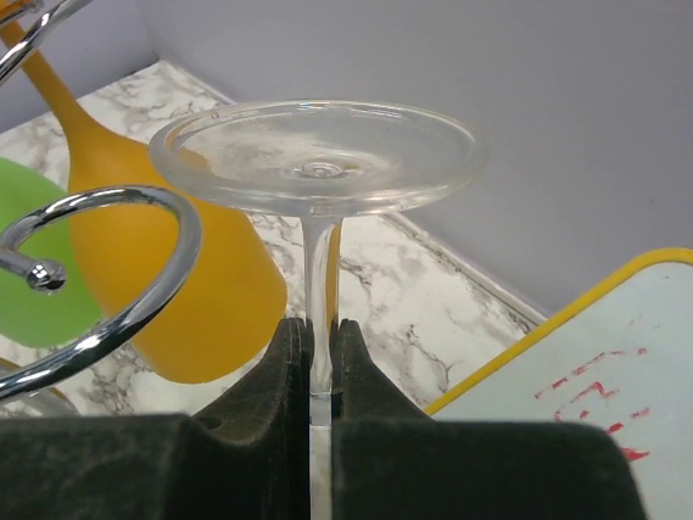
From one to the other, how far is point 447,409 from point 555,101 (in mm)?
220

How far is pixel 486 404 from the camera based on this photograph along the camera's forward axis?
10.02 inches

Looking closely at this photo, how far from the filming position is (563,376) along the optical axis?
0.732 feet

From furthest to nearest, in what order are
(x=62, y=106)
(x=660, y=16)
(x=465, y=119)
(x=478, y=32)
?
(x=465, y=119), (x=478, y=32), (x=660, y=16), (x=62, y=106)

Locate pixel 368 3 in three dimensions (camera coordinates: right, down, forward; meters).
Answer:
(0.018, -0.218, 0.406)

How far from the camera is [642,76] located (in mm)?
277

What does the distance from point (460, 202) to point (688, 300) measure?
0.287 metres

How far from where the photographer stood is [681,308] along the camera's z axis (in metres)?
0.190

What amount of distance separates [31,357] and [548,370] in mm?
465

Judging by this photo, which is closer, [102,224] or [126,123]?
[102,224]

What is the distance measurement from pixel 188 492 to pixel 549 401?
0.723 feet

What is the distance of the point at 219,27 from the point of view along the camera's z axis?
62.7 centimetres

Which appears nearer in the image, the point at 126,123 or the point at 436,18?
the point at 436,18

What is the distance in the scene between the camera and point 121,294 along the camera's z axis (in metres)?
0.184

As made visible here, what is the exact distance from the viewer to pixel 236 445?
4.6cm

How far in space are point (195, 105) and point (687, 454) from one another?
0.710 meters

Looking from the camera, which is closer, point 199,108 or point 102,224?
point 102,224

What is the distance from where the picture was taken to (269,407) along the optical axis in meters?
0.081

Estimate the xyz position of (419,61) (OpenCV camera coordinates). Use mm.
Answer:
(61, -166, 401)

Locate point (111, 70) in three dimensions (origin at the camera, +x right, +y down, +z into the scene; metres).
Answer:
(-0.401, -0.324, 0.811)

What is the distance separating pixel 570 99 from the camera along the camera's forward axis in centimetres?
31.8

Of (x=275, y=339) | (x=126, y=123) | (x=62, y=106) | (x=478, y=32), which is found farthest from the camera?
(x=126, y=123)

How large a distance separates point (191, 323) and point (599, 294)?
0.187 meters
